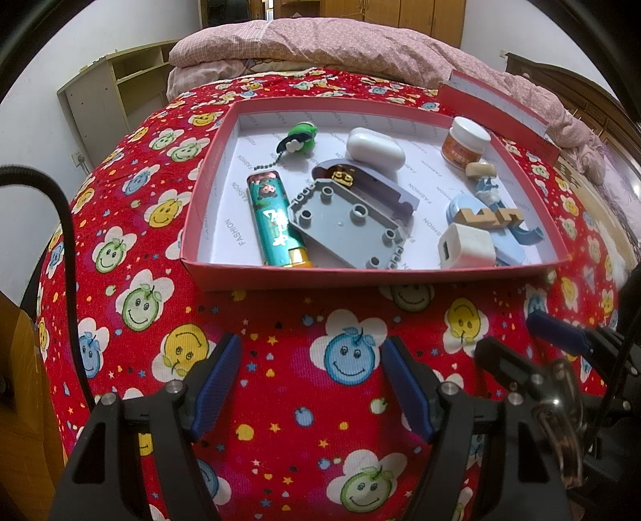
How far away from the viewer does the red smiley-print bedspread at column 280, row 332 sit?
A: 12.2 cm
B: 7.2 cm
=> A
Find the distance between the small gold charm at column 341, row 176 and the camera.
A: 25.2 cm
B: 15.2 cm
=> B
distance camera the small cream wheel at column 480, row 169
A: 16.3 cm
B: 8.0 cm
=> A
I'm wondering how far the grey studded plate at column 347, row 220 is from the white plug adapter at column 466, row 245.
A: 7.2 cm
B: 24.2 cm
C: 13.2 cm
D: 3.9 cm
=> A
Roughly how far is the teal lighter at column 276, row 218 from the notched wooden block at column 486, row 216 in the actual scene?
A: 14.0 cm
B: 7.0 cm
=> A
